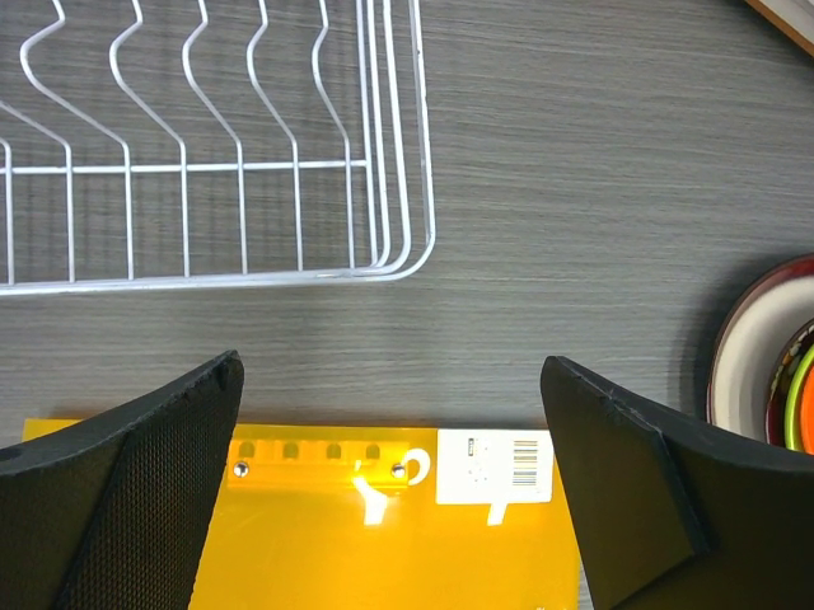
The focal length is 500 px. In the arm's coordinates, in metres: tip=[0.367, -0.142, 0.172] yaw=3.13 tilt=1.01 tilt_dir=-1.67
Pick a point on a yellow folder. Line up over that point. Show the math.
Yellow folder: pixel (383, 547)
Going straight down, the gripper lands at: (363, 369)
Error right in the image ≈ 0.012 m
Error up in the image ≈ -0.100 m
Image right, in the arm's axes = (cos(yaw), sin(yaw)) = (cos(3.13), sin(3.13)) = (-1.000, 0.012)
Image up, in the arm's axes = (-sin(yaw), cos(yaw)) = (-0.012, -1.000)
Move = error right * image right + error up * image up = 0.012 * (-1.000, 0.012) + (-0.100) * (-0.012, -1.000) = (-0.011, 0.100) m
Target = tip + move = (0.367, -0.142) + (-0.011, 0.100) = (0.356, -0.042) m
Distance to move = sqrt((-0.011)^2 + 0.100^2) = 0.101 m
Lined up before moving (within 0.02 m)? 0.101 >= 0.02, so no
